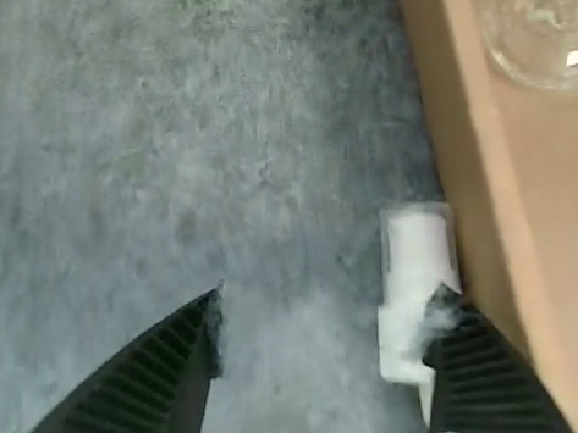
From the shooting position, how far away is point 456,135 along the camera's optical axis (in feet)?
0.40

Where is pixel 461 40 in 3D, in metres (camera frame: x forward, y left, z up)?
(0.108, -0.033, 0.033)

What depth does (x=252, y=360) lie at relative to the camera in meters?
0.14

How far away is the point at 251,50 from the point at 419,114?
47mm

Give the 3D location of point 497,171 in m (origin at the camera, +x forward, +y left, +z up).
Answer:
(0.105, -0.038, 0.008)

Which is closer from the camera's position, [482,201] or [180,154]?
[482,201]

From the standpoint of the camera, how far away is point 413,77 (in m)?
0.14

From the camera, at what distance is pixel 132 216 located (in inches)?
5.77

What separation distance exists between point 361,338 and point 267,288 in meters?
0.03

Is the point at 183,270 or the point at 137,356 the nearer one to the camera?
the point at 137,356

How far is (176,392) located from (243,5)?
0.10 meters

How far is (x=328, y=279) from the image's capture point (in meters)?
0.14

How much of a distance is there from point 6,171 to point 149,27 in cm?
5.6

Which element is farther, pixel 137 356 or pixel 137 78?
pixel 137 78

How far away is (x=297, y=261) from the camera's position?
0.475 ft

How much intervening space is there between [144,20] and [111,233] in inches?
2.31

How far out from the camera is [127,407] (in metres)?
0.09

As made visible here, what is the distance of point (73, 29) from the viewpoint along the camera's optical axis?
14.9 cm

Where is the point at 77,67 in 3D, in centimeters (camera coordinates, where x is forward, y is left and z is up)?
(14.9, 5.8, 4.1)

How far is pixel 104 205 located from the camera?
0.15m

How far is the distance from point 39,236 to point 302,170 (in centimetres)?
7.4
